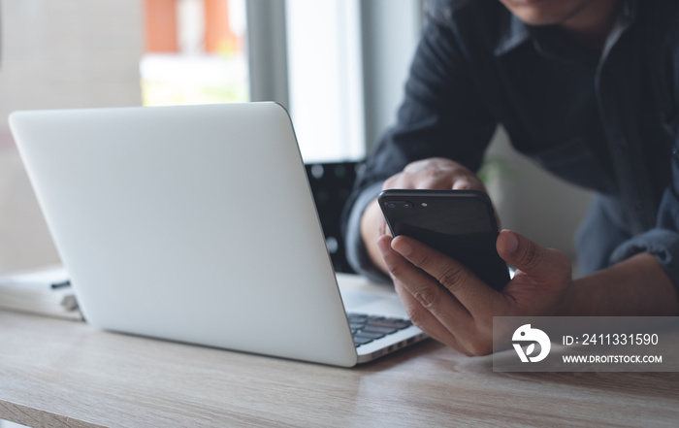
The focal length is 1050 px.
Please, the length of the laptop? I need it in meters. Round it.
0.37 metres

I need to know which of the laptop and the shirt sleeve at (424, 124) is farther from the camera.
The shirt sleeve

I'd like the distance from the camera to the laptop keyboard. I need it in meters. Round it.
0.93 metres

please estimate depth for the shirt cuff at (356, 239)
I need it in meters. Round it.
1.14 metres

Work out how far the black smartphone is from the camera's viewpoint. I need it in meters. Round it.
0.80 metres

